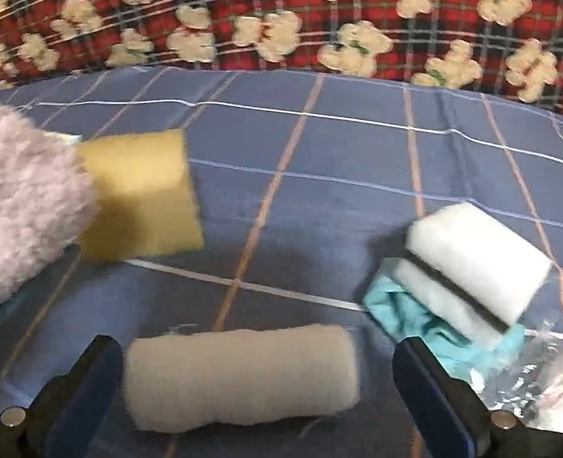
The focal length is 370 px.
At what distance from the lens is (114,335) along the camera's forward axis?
0.500ft

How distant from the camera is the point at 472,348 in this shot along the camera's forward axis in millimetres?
130

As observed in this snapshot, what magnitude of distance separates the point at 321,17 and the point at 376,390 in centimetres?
35.5

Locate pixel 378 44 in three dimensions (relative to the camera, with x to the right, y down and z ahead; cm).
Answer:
(10.6, -19.7, 35.1)

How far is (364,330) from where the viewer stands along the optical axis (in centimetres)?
15.5

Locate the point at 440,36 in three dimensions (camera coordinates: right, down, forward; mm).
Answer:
(170, -201, 324)

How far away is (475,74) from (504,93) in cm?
4.3

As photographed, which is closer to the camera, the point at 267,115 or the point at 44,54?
the point at 267,115

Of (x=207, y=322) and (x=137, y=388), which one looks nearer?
(x=137, y=388)

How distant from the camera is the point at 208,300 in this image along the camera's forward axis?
0.553 feet

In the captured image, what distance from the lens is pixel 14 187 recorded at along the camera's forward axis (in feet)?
0.253

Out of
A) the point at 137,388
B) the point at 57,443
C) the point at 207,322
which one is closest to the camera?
the point at 57,443

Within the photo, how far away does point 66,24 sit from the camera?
0.368 meters

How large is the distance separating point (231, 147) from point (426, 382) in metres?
0.219

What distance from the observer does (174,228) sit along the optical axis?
6.83 inches

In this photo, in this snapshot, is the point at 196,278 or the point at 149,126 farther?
the point at 149,126

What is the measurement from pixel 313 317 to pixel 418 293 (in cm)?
4.9

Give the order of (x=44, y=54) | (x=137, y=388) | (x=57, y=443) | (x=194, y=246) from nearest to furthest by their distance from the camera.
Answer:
(x=57, y=443) < (x=137, y=388) < (x=194, y=246) < (x=44, y=54)

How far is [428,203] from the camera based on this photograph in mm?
217

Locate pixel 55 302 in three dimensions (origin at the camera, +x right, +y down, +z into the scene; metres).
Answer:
(-0.117, 0.038, 0.163)

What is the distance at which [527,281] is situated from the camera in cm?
12.1

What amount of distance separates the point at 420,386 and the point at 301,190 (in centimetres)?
15.6

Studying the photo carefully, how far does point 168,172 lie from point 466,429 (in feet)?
0.471
